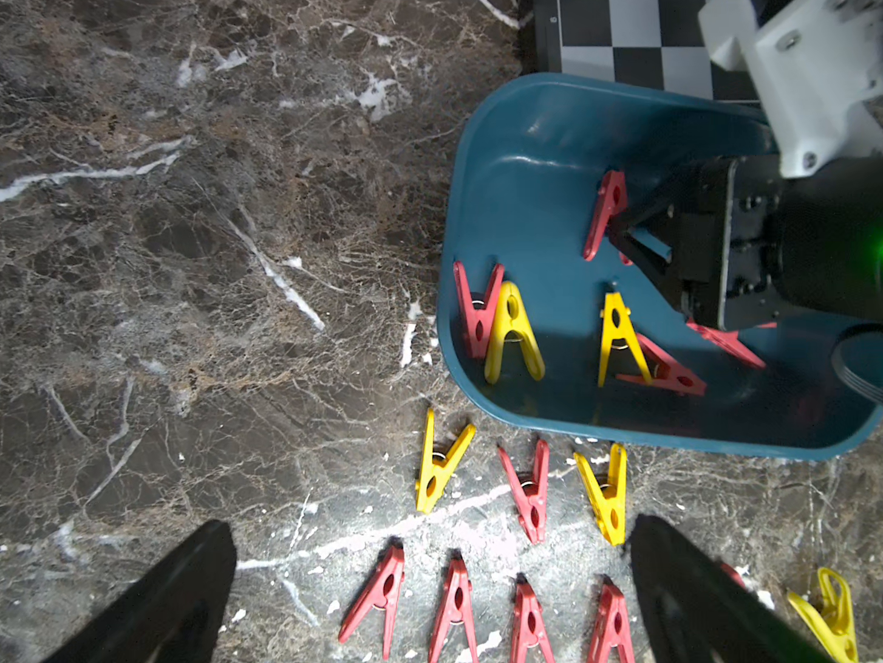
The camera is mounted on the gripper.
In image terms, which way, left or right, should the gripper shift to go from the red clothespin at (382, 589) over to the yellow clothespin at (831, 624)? right
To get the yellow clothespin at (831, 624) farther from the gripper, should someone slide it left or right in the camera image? right
